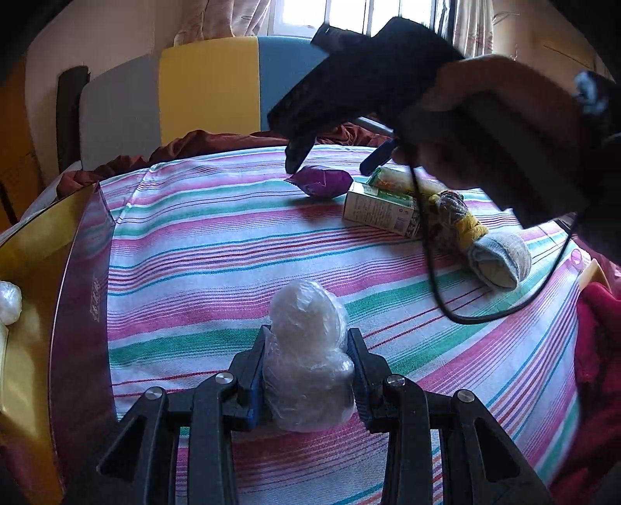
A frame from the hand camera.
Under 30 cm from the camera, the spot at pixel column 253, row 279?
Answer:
Yes.
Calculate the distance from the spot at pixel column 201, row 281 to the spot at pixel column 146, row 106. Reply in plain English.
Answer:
Straight-line distance, the spot at pixel column 201, row 281 to the spot at pixel column 146, row 106: 86.9 cm.
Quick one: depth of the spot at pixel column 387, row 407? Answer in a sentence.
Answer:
From the viewpoint of this photo, the spot at pixel column 387, row 407 is 6.6 cm away.
